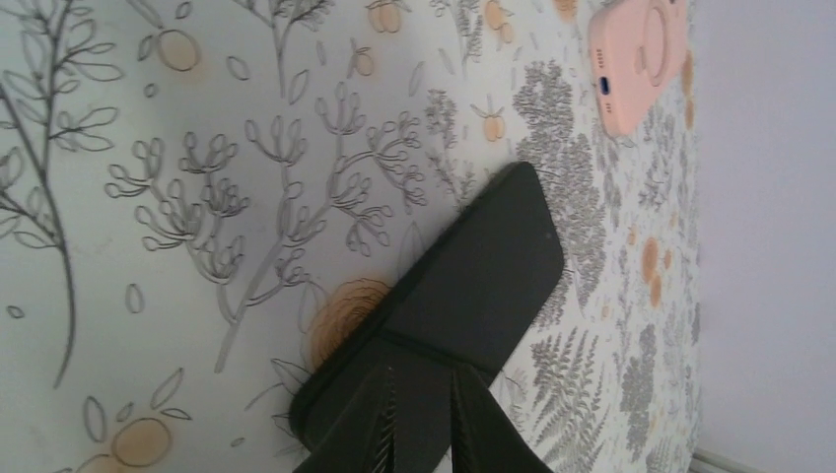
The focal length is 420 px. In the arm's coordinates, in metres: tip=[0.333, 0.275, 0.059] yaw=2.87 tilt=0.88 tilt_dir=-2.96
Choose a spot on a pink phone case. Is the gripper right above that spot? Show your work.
Pink phone case: pixel (640, 27)
Going straight down, the gripper lands at: (309, 340)
Offset right in the image ≈ 0.232 m
Offset up in the image ≈ 0.149 m
Image right, in the arm's axes = (cos(yaw), sin(yaw)) = (cos(2.87), sin(2.87)) = (-0.963, 0.268)
Image up, in the arm's axes = (-sin(yaw), cos(yaw)) = (-0.268, -0.963)
Move = offset right × image right + offset up × image up = 0.232 × (-0.963, 0.268) + 0.149 × (-0.268, -0.963) = (-0.263, -0.081) m
Goal = tip + move = (0.333, 0.275) + (-0.263, -0.081) = (0.070, 0.194) m
Length of the move = √((-0.263)² + (-0.081)²) = 0.275 m
Lined up (within 0.02 m)? 0.275 ≥ 0.02, so no
